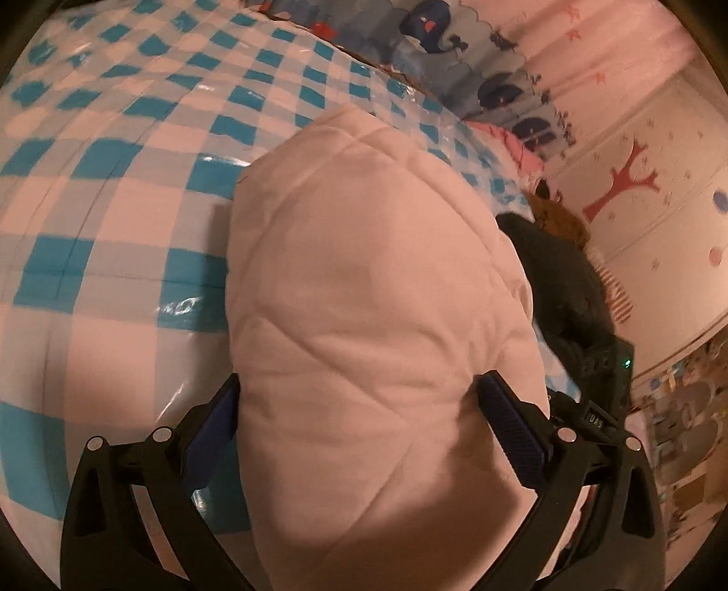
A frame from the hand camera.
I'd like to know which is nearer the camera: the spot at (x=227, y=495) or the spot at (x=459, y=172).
the spot at (x=227, y=495)
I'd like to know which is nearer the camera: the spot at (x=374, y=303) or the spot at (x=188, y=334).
the spot at (x=374, y=303)
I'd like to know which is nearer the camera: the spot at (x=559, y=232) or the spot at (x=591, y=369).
the spot at (x=591, y=369)
